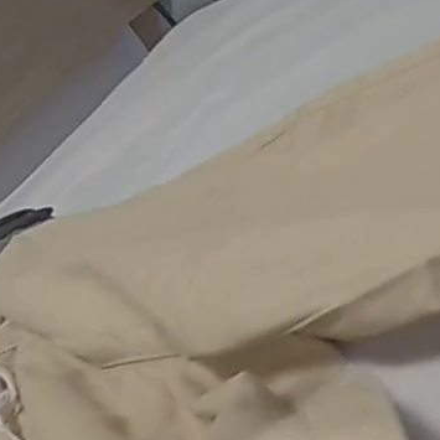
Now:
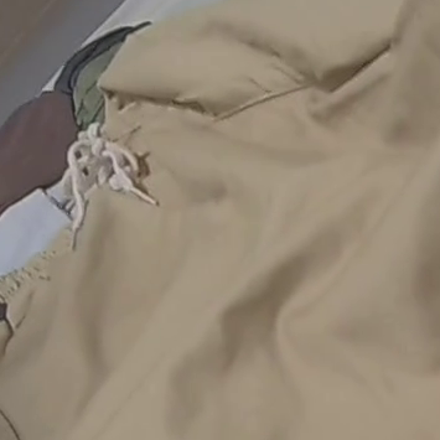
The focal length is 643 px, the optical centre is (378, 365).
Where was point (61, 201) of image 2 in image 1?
out of view
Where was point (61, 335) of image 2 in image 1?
out of view
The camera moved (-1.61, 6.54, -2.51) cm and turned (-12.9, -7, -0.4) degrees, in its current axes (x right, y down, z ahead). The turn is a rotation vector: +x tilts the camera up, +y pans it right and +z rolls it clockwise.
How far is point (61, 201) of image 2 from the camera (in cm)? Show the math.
Match in image 1: out of view, so can't triangulate
Depth by eye ≈ 48.6 cm
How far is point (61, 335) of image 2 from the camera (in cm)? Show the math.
Match in image 1: out of view, so can't triangulate
Depth by eye ≈ 31.3 cm
